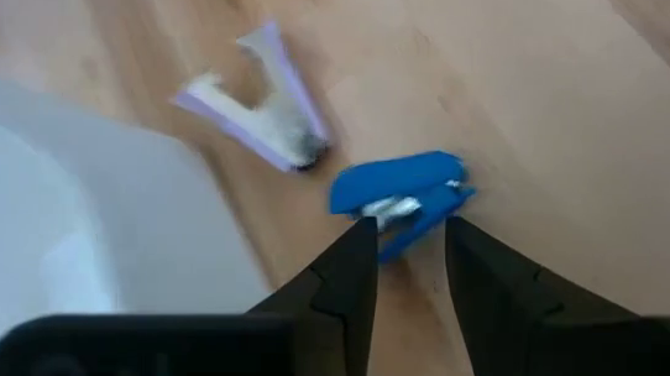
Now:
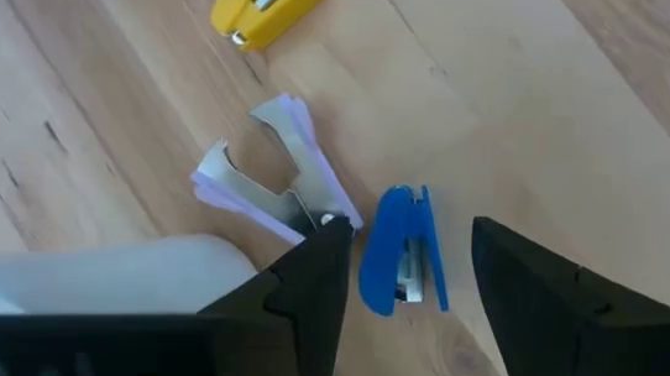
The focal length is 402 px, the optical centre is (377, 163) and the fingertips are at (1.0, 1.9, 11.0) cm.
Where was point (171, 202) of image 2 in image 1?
[158, 113]
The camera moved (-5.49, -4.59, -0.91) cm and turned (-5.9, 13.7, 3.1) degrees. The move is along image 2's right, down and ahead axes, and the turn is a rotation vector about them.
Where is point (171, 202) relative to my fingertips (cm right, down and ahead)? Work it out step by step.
Same point in image 1: (158, 113)
Lens distortion: small
Corrected for the turn = (158, 113) rotated by (5.9, -13.7, -3.1) degrees = (1, 74)
Disparity in x = 1 − 171 = -170 px
Pixels from centre = 1 − 377 = -376 px
Depth = (focal length × move right − pixels from centre × move ahead) / disparity = (402 × (-5.49) − (-376) × (-0.91)) / (-170) = (-2206.98 − 342.16) / (-170) = -2549.14 / (-170) = 15.0 cm
Right of the camera = (x − centre x) × depth / focal length = (171 − 377) × 15.0 / 402 = -7.7 cm
Down from the camera = (y − centre y) × depth / focal length = (202 − 163) × 15.0 / 402 = 1.5 cm
From the fingertips = (right, down, depth) − fingertips = (-7.7, 1.5, 15.0) − (1.0, 1.9, 11.0) = (-8.7, -0.4, 4.0) cm
Would closing now pinch that exact spot? no
